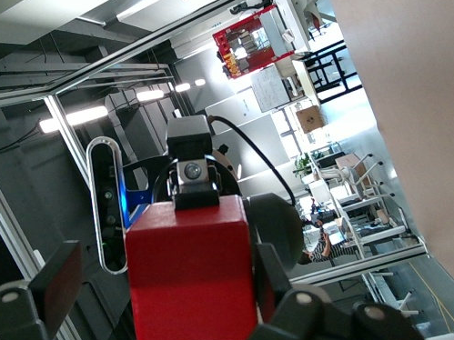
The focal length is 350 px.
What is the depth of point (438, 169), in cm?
89.2
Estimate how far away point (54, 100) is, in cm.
152.7
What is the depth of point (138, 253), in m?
0.15
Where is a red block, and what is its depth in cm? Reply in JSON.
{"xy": [189, 256], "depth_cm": 14.2}
